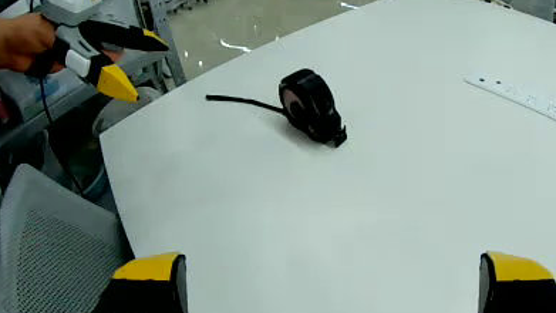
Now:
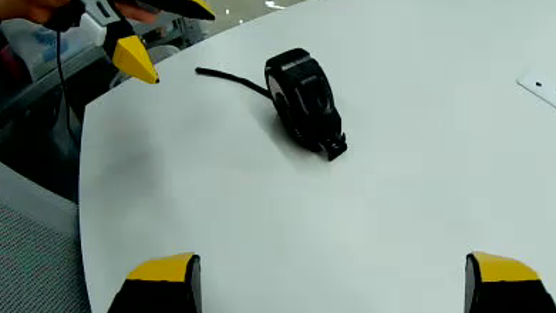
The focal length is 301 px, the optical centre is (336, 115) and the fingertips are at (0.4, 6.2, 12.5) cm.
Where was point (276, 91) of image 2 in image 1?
[292, 101]
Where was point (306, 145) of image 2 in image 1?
[318, 139]
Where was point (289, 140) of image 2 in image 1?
[303, 137]
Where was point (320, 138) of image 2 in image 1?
[328, 132]
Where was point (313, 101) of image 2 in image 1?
[323, 104]
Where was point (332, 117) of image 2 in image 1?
[334, 116]
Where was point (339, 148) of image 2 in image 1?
[341, 137]
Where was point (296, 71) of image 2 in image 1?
[308, 84]
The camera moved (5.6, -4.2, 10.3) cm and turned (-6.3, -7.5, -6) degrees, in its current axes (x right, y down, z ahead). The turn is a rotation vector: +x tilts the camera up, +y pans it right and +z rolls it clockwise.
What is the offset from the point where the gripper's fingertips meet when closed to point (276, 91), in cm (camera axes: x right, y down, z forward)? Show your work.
In image 1: (292, 101)
Lens distortion: small
With the camera's turn undone = (292, 101) rotated by (6.3, 7.5, 6) degrees = (335, 65)
Parallax in x = 335 - 276 = 59 px
Pixels from centre = 335 - 336 = -1 px
Depth = (focal length · move right - pixels from centre · move ahead) / parallax = (301 · 5.6 - (-1) · 10.3) / 59 = (1685.6 - (-10.3)) / 59 = 1695.9 / 59 = 28.7 cm
Right of the camera = (x - centre x) · depth / focal length = (276 - 336) · 28.7 / 301 = -5.7 cm
Down from the camera = (y - centre y) · depth / focal length = (91 - 115) · 28.7 / 301 = -2.3 cm
From the fingertips = (right, down, depth) - fingertips = (-5.7, -2.3, 28.7) - (0.4, 6.2, 12.5) = (-6.1, -8.5, 16.2) cm
If I closed now, would that point be between the fingertips? no
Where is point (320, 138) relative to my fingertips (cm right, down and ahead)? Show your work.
In image 1: (328, 132)
Lens distortion: small
With the camera's turn undone = (328, 132) rotated by (6.3, 7.5, 6) degrees = (367, 100)
Parallax in x = 367 - 320 = 47 px
Pixels from centre = 367 - 336 = 31 px
Depth = (focal length · move right - pixels from centre · move ahead) / parallax = (301 · 5.6 - 31 · 10.3) / 47 = (1685.6 - 319.3) / 47 = 1366.3 / 47 = 29.1 cm
Right of the camera = (x - centre x) · depth / focal length = (320 - 336) · 29.1 / 301 = -1.5 cm
Down from the camera = (y - centre y) · depth / focal length = (138 - 115) · 29.1 / 301 = 2.2 cm
From the fingertips = (right, down, depth) - fingertips = (-1.5, 2.2, 29.1) - (0.4, 6.2, 12.5) = (-1.9, -4.0, 16.6) cm
If I closed now, would that point be between the fingertips? no
